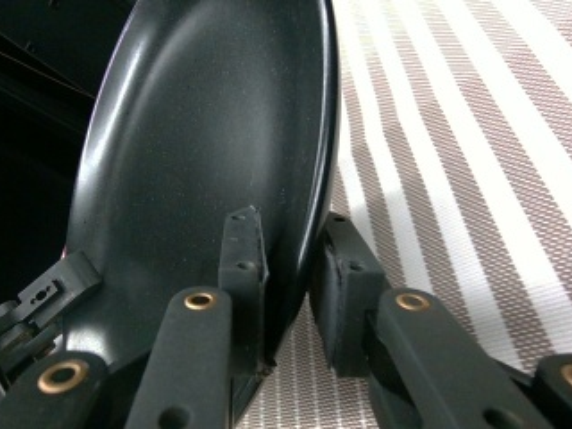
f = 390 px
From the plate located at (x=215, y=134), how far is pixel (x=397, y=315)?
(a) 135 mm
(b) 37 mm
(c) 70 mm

a

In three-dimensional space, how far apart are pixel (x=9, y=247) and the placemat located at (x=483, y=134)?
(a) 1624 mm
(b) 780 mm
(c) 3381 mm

a

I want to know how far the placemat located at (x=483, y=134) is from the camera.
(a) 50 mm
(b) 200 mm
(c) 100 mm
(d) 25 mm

b

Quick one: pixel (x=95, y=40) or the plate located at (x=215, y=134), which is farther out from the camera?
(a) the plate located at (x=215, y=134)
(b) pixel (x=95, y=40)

b

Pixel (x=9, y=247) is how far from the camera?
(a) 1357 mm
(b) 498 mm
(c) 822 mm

a

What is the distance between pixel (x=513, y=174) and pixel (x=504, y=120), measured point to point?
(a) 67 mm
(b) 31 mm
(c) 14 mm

b

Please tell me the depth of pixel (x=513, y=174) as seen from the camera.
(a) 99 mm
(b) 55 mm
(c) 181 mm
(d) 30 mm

c

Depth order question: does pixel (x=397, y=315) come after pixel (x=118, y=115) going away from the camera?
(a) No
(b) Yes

a

